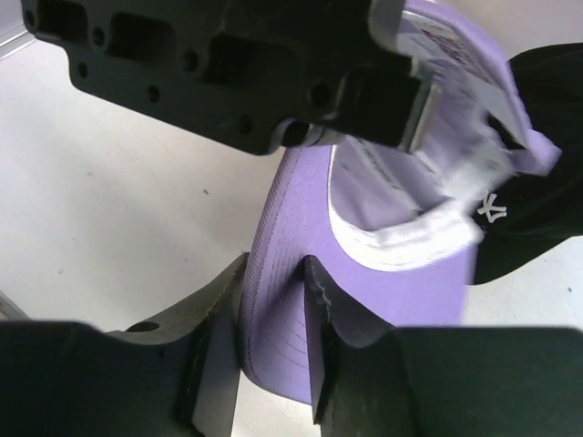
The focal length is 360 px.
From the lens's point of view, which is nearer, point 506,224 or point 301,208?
point 301,208

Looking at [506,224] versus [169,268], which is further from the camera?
[169,268]

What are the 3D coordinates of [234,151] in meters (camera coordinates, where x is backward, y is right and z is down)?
(-0.427, -0.068, -0.086)

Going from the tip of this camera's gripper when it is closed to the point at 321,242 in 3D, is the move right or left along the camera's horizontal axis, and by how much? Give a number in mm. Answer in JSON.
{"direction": "right", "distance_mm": 19}

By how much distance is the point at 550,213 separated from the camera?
0.31m

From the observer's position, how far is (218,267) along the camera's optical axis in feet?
1.29

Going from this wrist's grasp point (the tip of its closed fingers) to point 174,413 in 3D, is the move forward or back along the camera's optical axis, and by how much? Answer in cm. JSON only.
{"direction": "back", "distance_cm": 8.7}

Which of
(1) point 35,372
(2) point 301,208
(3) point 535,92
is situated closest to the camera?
(1) point 35,372

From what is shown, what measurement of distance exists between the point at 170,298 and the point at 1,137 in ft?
0.79

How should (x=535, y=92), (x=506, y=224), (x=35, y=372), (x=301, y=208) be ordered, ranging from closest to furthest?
(x=35, y=372) → (x=301, y=208) → (x=535, y=92) → (x=506, y=224)

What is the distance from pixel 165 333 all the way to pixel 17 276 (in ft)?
1.20

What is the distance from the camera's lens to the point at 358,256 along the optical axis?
0.629 ft

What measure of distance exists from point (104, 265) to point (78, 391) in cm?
37.0

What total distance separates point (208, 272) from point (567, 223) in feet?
1.13

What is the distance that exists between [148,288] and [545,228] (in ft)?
1.27

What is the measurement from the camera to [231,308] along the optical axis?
0.10 m

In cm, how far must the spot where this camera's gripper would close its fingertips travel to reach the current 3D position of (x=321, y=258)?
2.3

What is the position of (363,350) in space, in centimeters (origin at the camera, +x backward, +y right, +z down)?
(-4.2, 0.9, 1.5)

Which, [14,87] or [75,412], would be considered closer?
[75,412]

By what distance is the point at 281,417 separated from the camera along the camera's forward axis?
1.232ft

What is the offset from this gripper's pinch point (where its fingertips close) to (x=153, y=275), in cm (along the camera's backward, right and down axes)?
(-22.4, -13.9, 3.8)

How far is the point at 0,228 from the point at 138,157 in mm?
148

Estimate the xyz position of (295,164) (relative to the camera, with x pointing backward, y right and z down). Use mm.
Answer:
(-127, 1, -21)

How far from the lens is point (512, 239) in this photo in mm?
357

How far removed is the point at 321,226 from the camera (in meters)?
0.16

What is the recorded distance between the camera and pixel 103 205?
376 mm

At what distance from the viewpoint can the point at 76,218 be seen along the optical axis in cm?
36.6
